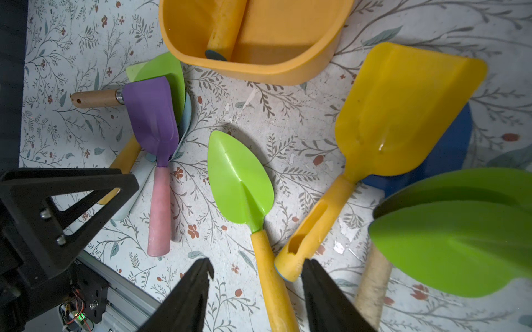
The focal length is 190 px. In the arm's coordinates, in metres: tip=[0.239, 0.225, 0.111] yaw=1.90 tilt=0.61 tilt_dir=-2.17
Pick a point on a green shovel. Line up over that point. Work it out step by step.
Green shovel: at (240, 178)
Where the gripper would land: (298, 217)
Offset right in the image ~ -0.065 m
Offset up in the image ~ 0.036 m
Image right, in the arm's axes = (cos(yaw), sin(yaw)) = (cos(1.90), sin(1.90)) = (-0.323, 0.946)
Image up, in the arm's axes = (-sin(yaw), cos(yaw)) = (-0.946, -0.323)
Move = offset right * image right + offset up * image up = -0.065 * (-0.323, 0.946) + 0.036 * (-0.946, -0.323) = (-0.013, -0.073) m
Target = tip + move = (0.239, 0.225) + (-0.013, -0.073) = (0.226, 0.152) m
Distance to move = sqrt((-0.013)**2 + (-0.073)**2) = 0.074 m
Lined up already (within 0.02 m)? 0.074 >= 0.02, so no
